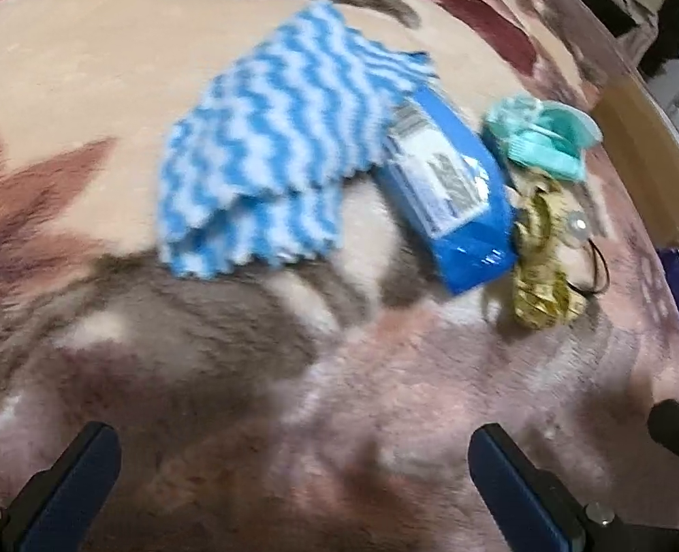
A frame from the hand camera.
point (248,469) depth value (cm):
14.5
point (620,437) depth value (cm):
20.8
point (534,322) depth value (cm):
18.4
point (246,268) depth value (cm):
15.8
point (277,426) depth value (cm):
15.2
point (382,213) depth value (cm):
19.2
